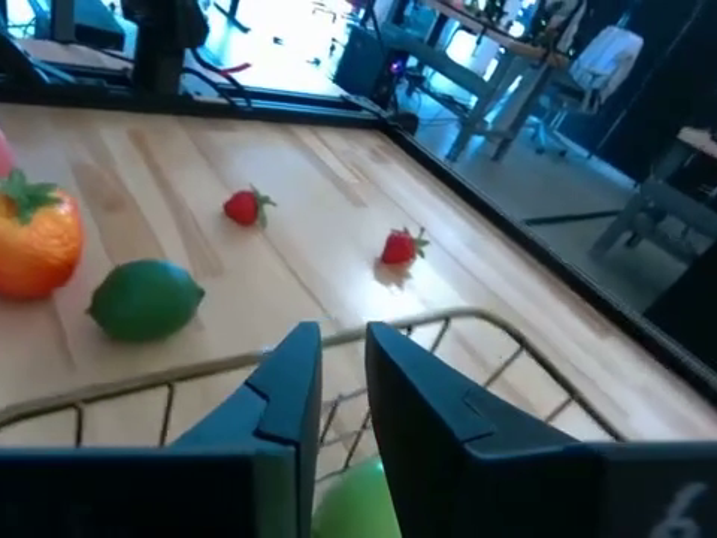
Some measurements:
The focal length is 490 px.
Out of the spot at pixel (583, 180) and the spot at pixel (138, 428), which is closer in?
spot at pixel (138, 428)
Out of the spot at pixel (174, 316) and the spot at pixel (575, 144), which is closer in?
spot at pixel (174, 316)
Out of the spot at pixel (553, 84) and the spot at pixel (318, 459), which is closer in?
spot at pixel (318, 459)
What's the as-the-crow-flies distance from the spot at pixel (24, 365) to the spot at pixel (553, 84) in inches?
175.4
